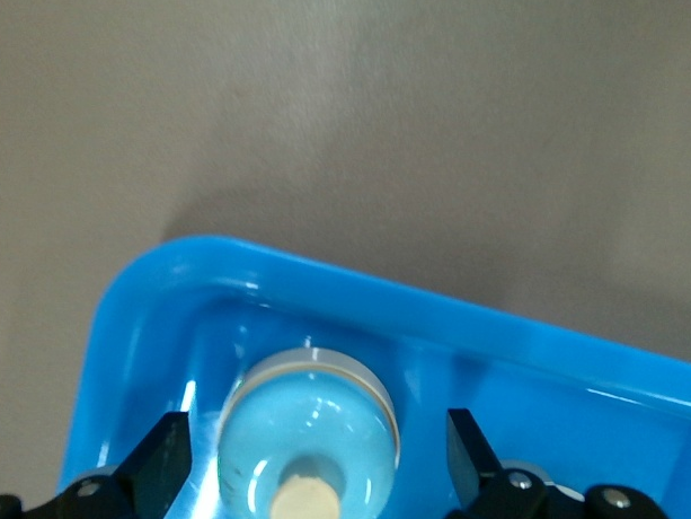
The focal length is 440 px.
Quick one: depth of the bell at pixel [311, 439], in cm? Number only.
12.2

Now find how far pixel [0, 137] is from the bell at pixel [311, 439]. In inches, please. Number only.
5.7

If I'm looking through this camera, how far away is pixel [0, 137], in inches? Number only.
5.8

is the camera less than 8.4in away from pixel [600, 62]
Yes.

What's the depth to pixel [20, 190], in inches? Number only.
5.9

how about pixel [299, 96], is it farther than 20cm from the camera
No.

